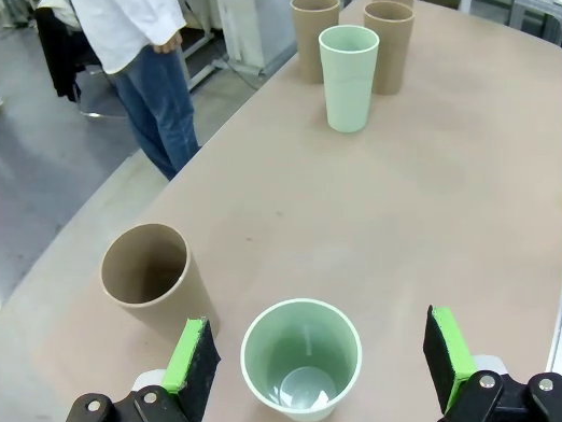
- how about the surface at 239,305, is it farther than 200 mm from the camera
- Yes.
- How far away does the surface at 366,392 sit from the point where this was shot? Use millimetres. No need to be exact. Reply in plain English.
- The depth is 388 mm.
- If I'm looking through this camera, how far away is the tan cup at pixel 146,279? Use millimetres. No need to be exact. Reply in plain English.
- The depth is 395 mm.
